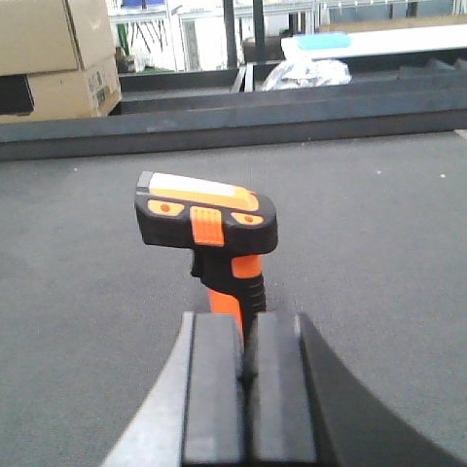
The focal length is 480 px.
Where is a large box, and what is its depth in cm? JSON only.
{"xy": [86, 92], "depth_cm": 95.4}
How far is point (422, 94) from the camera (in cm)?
87.9
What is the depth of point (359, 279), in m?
0.527
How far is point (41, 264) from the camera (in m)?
0.617
